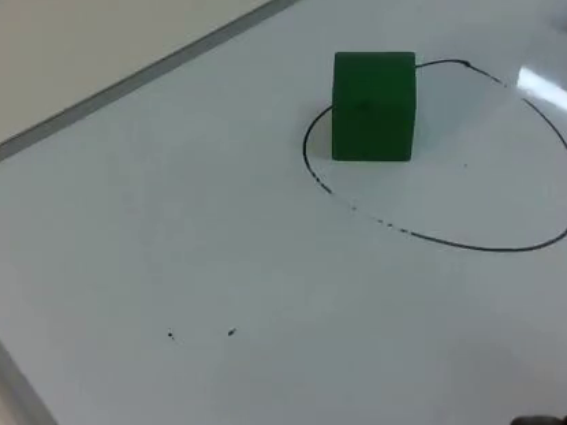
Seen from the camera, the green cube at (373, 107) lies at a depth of 51 centimeters.
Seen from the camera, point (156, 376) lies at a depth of 44 centimeters.
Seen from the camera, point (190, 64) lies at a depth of 62 centimeters.
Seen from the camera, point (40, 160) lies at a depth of 56 centimeters.
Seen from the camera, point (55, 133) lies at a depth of 58 centimeters.
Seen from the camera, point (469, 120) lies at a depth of 57 centimeters.
